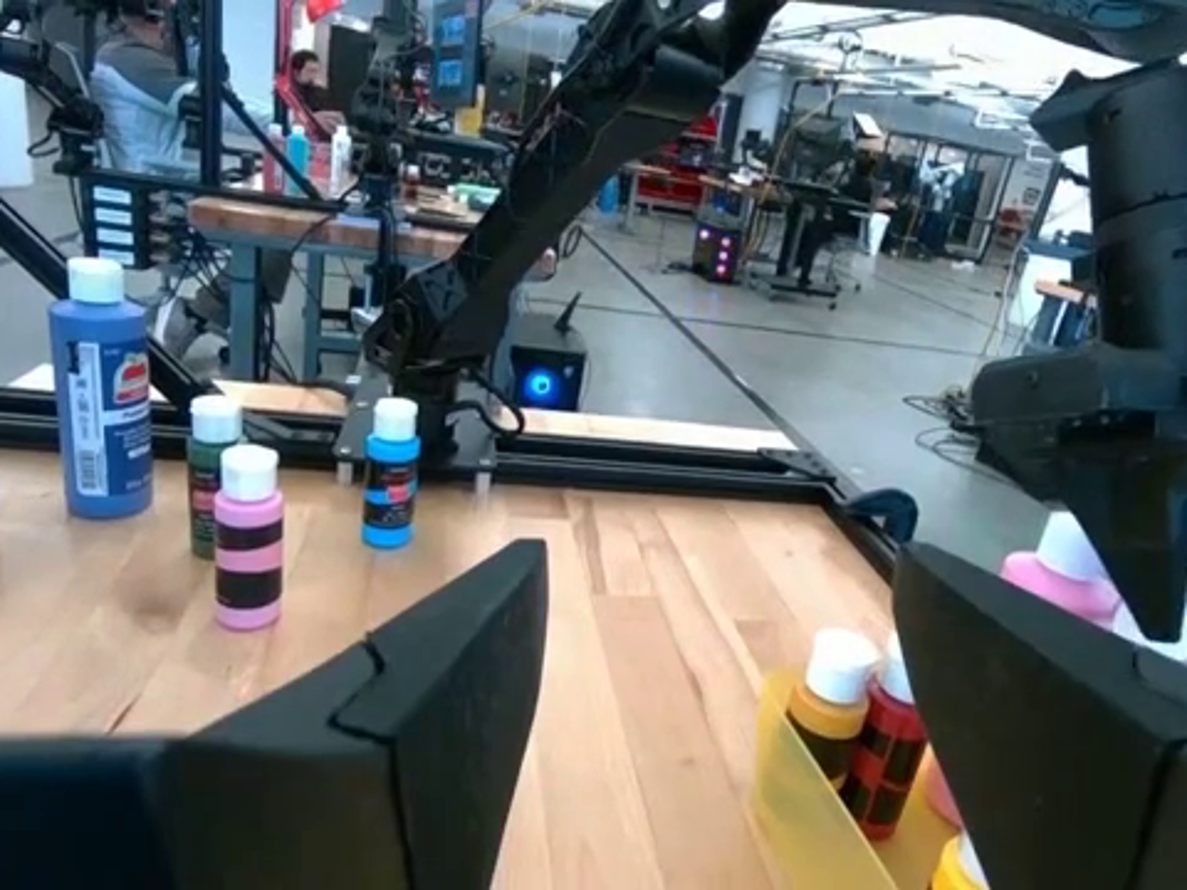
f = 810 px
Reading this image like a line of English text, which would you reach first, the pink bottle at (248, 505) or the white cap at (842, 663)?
The pink bottle
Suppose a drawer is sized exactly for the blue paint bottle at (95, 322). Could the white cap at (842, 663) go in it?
Yes
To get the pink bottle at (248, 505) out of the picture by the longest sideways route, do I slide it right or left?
Right
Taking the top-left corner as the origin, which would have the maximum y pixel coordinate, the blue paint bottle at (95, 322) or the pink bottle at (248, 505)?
The pink bottle
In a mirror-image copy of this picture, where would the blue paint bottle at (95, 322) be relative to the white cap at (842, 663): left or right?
Right
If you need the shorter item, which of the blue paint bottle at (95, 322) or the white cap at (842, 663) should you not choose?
The blue paint bottle
